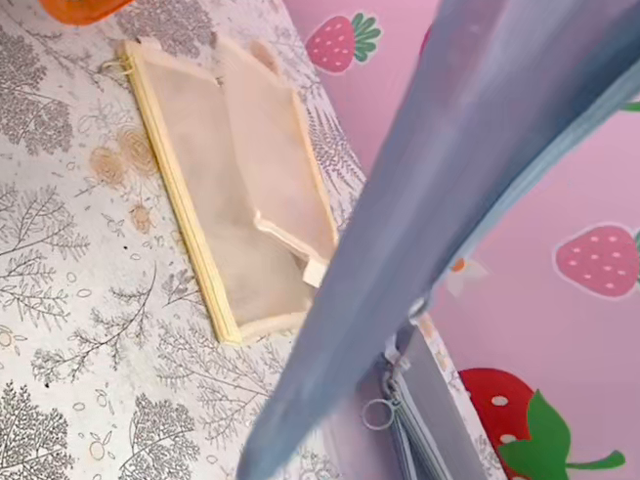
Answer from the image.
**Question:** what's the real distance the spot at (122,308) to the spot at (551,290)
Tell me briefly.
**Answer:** Roughly 50.3 centimeters in a straight line.

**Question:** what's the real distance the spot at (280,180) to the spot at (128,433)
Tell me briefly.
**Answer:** Roughly 26.8 centimeters in a straight line.

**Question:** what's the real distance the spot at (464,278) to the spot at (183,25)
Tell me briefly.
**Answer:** Roughly 40.1 centimeters in a straight line.

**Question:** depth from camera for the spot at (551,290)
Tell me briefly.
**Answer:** It's about 75.4 centimeters away.

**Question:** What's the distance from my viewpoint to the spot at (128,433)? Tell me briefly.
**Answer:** Close to 33.9 centimeters.

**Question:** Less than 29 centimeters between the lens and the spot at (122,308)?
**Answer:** no

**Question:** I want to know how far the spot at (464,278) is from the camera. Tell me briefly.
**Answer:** Estimated at 78.8 centimeters.

